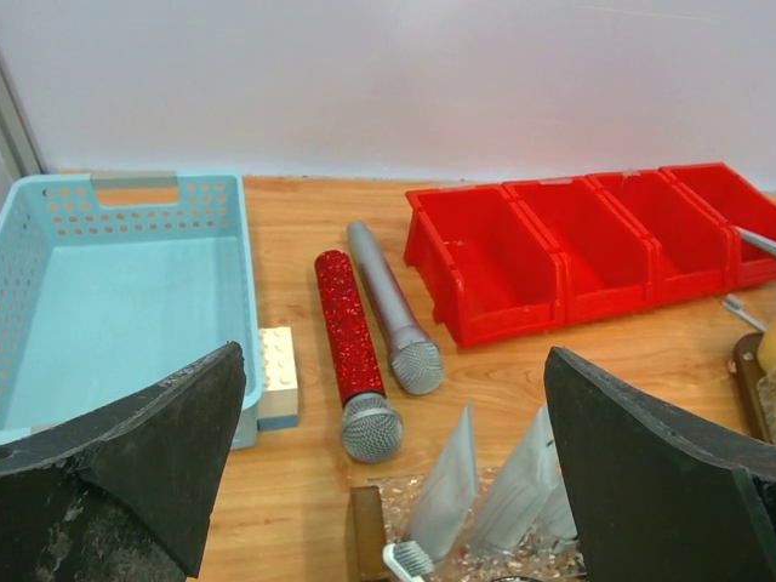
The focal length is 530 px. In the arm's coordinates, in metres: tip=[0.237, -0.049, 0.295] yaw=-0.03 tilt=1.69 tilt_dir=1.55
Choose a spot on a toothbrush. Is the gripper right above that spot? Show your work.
Toothbrush: pixel (414, 557)
Spot straight below the gripper: below the image
Gap right in the image ~ 0.026 m
Gap up in the image ~ -0.004 m
Image right, in the arm's axes = (cos(yaw), sin(yaw)) = (cos(-0.03), sin(-0.03)) = (1.000, -0.030)
Image up, in the arm's axes = (-sin(yaw), cos(yaw)) = (0.030, 1.000)
Move = gap right * image right + gap up * image up = 0.026 * (1.000, -0.030) + (-0.004) * (0.030, 1.000) = (0.026, -0.005) m
New position = tip + move = (0.237, -0.049) + (0.026, -0.005) = (0.263, -0.054) m
Distance to move = sqrt(0.026**2 + (-0.005)**2) = 0.026 m
Lined up (within 0.02 m)? 0.026 >= 0.02, so no
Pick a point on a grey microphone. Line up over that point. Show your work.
Grey microphone: pixel (417, 363)
Spot straight below the gripper: below the image
Gap right in the image ~ 0.047 m
Gap up in the image ~ 0.196 m
Image right, in the arm's axes = (cos(yaw), sin(yaw)) = (cos(-0.03), sin(-0.03)) = (1.000, -0.030)
Image up, in the arm's axes = (-sin(yaw), cos(yaw)) = (0.030, 1.000)
Move = gap right * image right + gap up * image up = 0.047 * (1.000, -0.030) + 0.196 * (0.030, 1.000) = (0.053, 0.195) m
New position = tip + move = (0.237, -0.049) + (0.053, 0.195) = (0.290, 0.146) m
Distance to move = sqrt(0.053**2 + 0.195**2) = 0.202 m
Already lined up (within 0.02 m)? 0.202 >= 0.02, so no
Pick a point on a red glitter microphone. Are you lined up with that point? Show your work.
Red glitter microphone: pixel (370, 423)
Spot straight below the gripper: below the image
Gap right in the image ~ 0.008 m
Gap up in the image ~ 0.127 m
Image right, in the arm's axes = (cos(yaw), sin(yaw)) = (cos(-0.03), sin(-0.03)) = (1.000, -0.030)
Image up, in the arm's axes = (-sin(yaw), cos(yaw)) = (0.030, 1.000)
Move = gap right * image right + gap up * image up = 0.008 * (1.000, -0.030) + 0.127 * (0.030, 1.000) = (0.012, 0.127) m
New position = tip + move = (0.237, -0.049) + (0.012, 0.127) = (0.249, 0.078) m
Distance to move = sqrt(0.012**2 + 0.127**2) = 0.128 m
Lined up (within 0.02 m)? 0.128 >= 0.02, so no
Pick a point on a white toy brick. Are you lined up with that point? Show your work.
White toy brick: pixel (278, 405)
Spot straight below the gripper: below the image
Gap right in the image ~ -0.065 m
Gap up in the image ~ 0.143 m
Image right, in the arm's axes = (cos(yaw), sin(yaw)) = (cos(-0.03), sin(-0.03)) = (1.000, -0.030)
Image up, in the arm's axes = (-sin(yaw), cos(yaw)) = (0.030, 1.000)
Move = gap right * image right + gap up * image up = -0.065 * (1.000, -0.030) + 0.143 * (0.030, 1.000) = (-0.061, 0.145) m
New position = tip + move = (0.237, -0.049) + (-0.061, 0.145) = (0.176, 0.096) m
Distance to move = sqrt((-0.061)**2 + 0.145**2) = 0.157 m
Lined up (within 0.02 m)? 0.157 >= 0.02, so no
